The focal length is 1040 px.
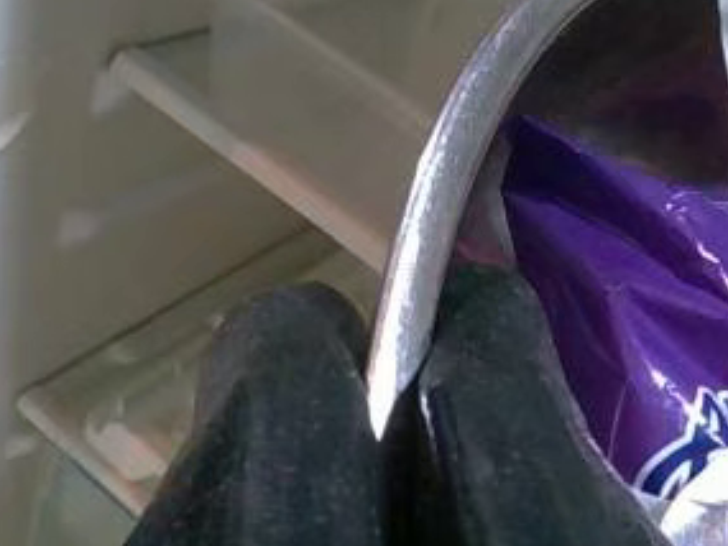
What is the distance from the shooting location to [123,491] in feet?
1.32

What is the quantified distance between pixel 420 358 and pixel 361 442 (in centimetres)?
1.4

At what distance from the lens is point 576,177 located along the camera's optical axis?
0.12 metres

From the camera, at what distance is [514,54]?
10.5cm

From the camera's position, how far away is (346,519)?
2.42 inches

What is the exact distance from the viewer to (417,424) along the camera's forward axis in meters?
0.07

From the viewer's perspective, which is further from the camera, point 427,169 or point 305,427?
point 427,169

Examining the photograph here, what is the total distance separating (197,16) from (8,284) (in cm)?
11.7

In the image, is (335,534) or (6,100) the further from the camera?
(6,100)

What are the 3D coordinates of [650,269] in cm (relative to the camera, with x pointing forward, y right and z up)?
(12.4, 3.3, 0.0)

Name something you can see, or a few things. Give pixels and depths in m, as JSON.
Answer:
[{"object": "metal bowl", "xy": [496, 100], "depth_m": 0.101}, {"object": "purple snack packet", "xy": [680, 358], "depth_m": 0.119}]

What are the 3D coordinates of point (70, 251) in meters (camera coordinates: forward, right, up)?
(0.381, -0.111, 0.008)

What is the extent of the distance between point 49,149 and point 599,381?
0.841 feet

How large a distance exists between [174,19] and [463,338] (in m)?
0.28

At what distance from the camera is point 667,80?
14.3 centimetres

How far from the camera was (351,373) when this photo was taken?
75mm

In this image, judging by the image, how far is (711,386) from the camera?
11.9cm

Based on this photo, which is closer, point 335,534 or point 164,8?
point 335,534
